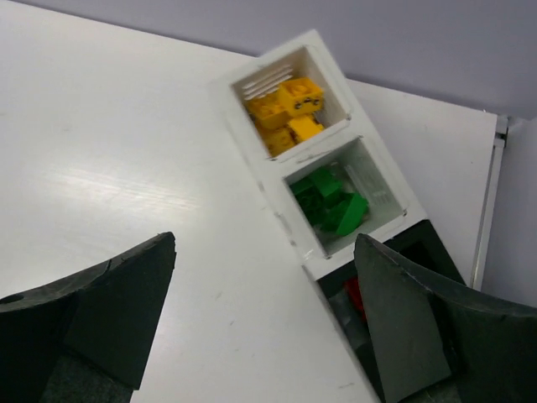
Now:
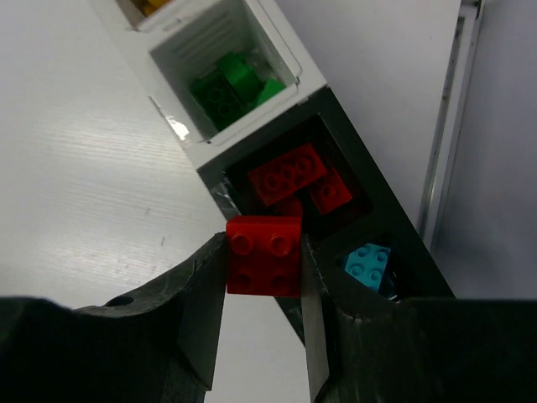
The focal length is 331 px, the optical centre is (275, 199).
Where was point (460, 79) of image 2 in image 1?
[493, 195]
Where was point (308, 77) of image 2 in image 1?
[413, 211]
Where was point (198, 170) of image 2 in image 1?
[318, 280]
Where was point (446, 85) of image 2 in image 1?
[484, 200]
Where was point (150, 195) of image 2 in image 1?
[223, 280]
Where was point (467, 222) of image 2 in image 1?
hidden
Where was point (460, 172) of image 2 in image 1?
[496, 274]
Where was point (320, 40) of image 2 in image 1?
hidden
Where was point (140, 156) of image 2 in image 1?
[217, 244]
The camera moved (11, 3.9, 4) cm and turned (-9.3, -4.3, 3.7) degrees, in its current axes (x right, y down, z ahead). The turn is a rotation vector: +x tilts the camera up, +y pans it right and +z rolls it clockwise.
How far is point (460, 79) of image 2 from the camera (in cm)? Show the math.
In image 1: (493, 195)
Lens distortion: small
Without the rotation = (493, 195) rotated by (9.3, 4.3, -3.7) degrees = (533, 123)
Disparity in x = 533 − 460 = 73 px
Pixels from centre = 533 − 275 = 258 px
Depth = (focal length × move right − pixels from centre × move ahead) / disparity = (331 × 11 − 258 × 4) / 73 = (3641 − 1032) / 73 = 2609 / 73 = 35.7 cm
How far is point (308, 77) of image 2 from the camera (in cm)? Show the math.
In image 1: (413, 211)
Lens distortion: small
Without the rotation = (413, 211) rotated by (9.3, 4.3, -3.7) degrees = (443, 146)
Disparity in x = 443 − 308 = 135 px
Pixels from centre = 443 − 275 = 168 px
Depth = (focal length × move right − pixels from centre × move ahead) / disparity = (331 × 11 − 168 × 4) / 135 = (3641 − 672) / 135 = 2969 / 135 = 22.0 cm
